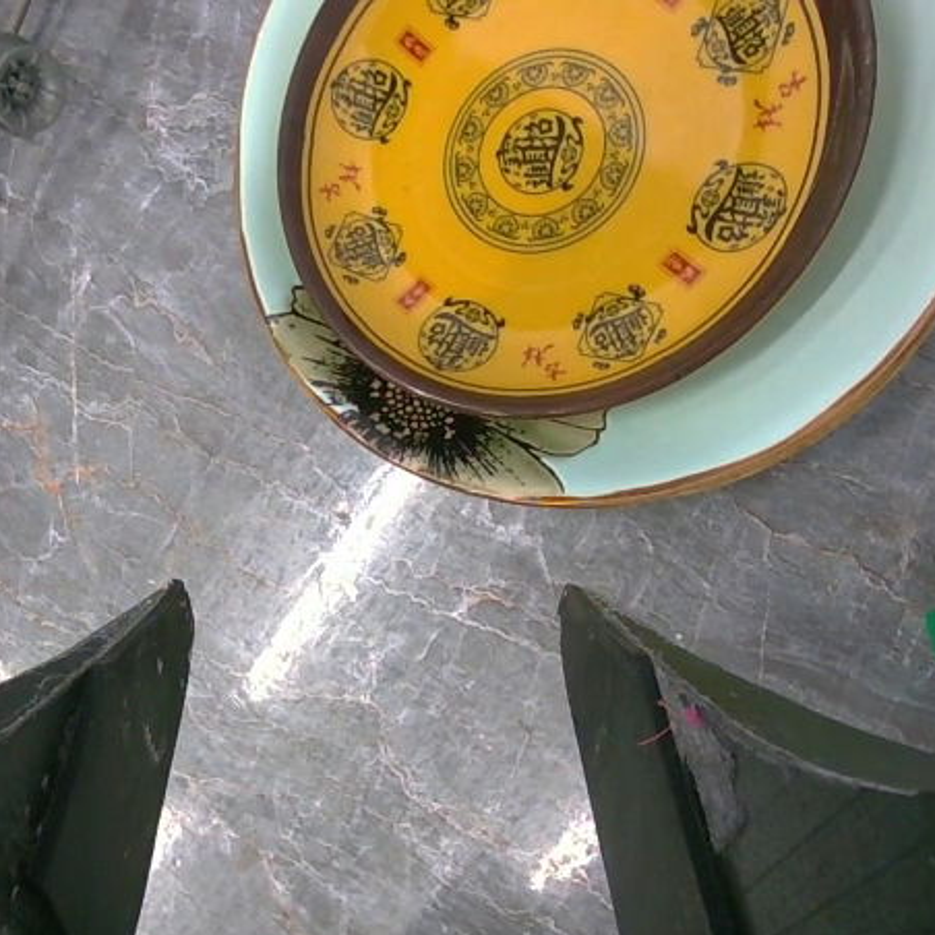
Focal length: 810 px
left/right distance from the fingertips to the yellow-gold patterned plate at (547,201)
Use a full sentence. Centering the tool tip on the yellow-gold patterned plate at (547,201) calls for a sideways translation of 1.8 in right.
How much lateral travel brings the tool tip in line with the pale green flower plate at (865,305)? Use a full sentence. The lateral move that lines the hand up with the pale green flower plate at (865,305) is 4.4 in right.
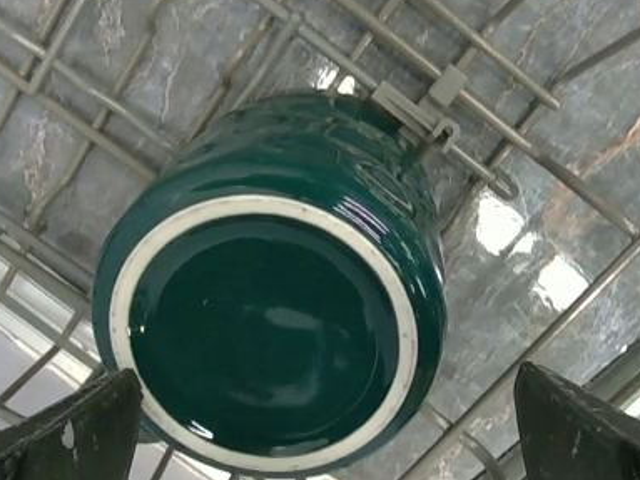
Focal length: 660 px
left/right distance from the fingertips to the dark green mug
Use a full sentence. Centering the tool tip on the dark green mug calls for a sideways translation of 0.5 in left.
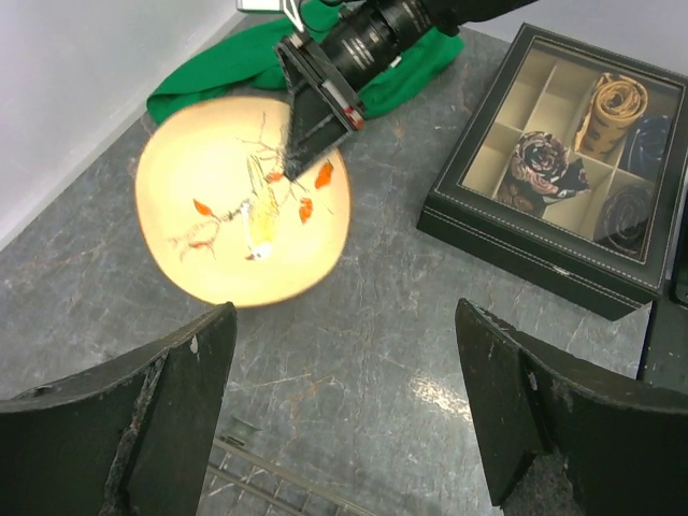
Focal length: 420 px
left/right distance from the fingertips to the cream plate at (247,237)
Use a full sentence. Centering the tool tip on the cream plate calls for a sideways translation of 4.0 in left.
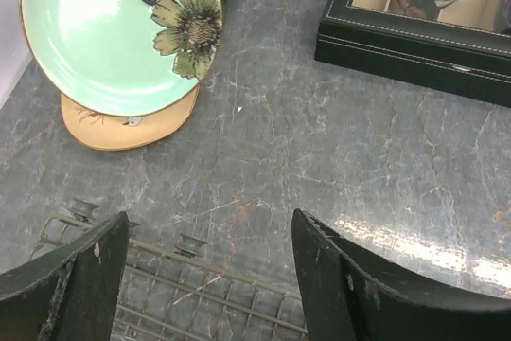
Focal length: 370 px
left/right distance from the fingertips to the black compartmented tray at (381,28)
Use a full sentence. Centering the tool tip on the black compartmented tray calls for a sideways translation of 7.4 in right.
